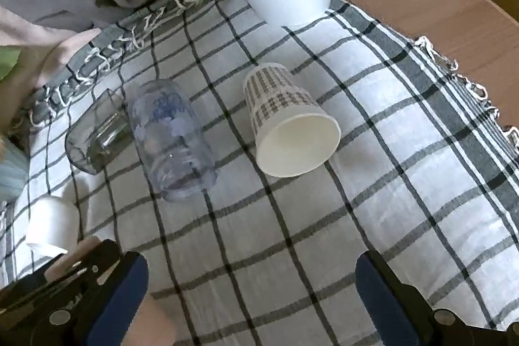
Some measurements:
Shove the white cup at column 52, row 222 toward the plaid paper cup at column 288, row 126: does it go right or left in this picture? right
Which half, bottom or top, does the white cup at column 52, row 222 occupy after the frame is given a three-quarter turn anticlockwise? top
